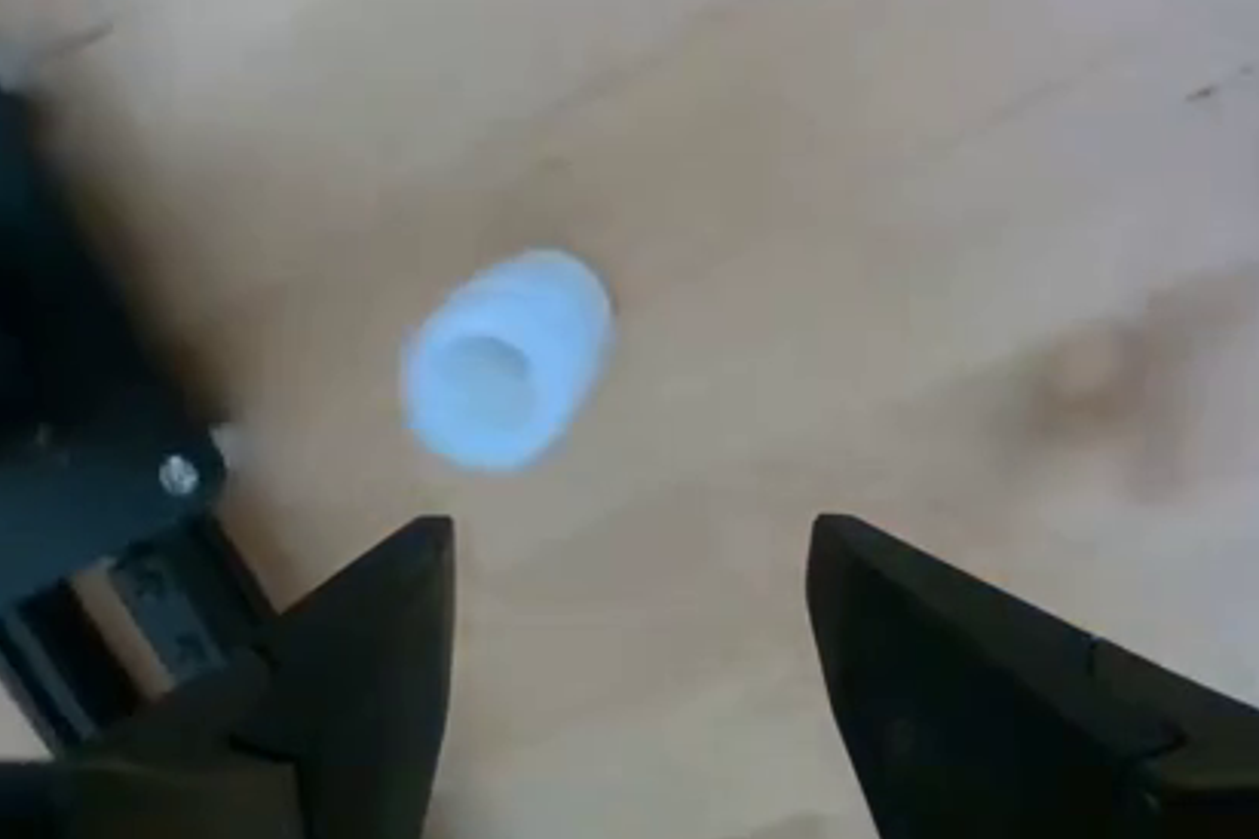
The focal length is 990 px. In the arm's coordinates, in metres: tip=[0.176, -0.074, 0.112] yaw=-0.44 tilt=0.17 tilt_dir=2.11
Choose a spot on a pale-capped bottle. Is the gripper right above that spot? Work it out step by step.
Pale-capped bottle: at (510, 359)
Where the gripper would land: (657, 342)
Gap right in the picture ≈ -0.025 m
Gap up in the picture ≈ 0.007 m
Picture right, in the arm's axes = (cos(yaw), sin(yaw)) = (cos(-0.44), sin(-0.44)) = (0.905, -0.426)
Picture up, in the arm's axes = (-sin(yaw), cos(yaw)) = (0.426, 0.905)
Move = gap right · picture right + gap up · picture up = -0.025 · (0.905, -0.426) + 0.007 · (0.426, 0.905) = (-0.020, 0.017) m
New position = tip + move = (0.176, -0.074) + (-0.020, 0.017) = (0.156, -0.057) m
Length of the move = √((-0.020)² + 0.017²) = 0.026 m
Lined up (within 0.02 m)? 0.026 ≥ 0.02, so no
